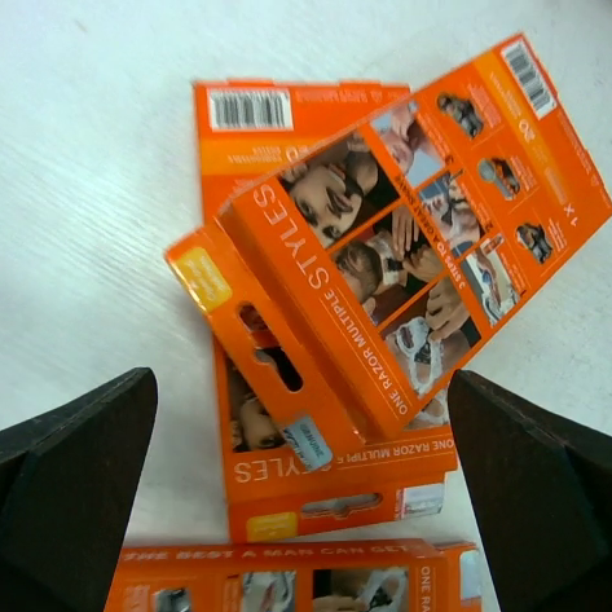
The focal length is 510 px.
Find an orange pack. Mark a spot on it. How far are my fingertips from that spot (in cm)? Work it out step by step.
Where the fingertips would meet: pixel (292, 373), depth: about 14.9 cm
Orange pack: pixel (390, 251), depth: about 18.4 cm
Ahead = object depth - fingertip depth = 18.4 - 14.9 = 3.5 cm
Right of the fingertips: about 3.4 cm
Down from the fingertips: about -3.9 cm
Total distance = sqrt(ahead^2 + right^2 + down^2) = sqrt(3.5^2 + 3.4^2 + (-3.9)^2) = 6.2 cm
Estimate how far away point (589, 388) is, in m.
0.259
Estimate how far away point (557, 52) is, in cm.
28.0
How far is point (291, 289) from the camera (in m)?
0.167
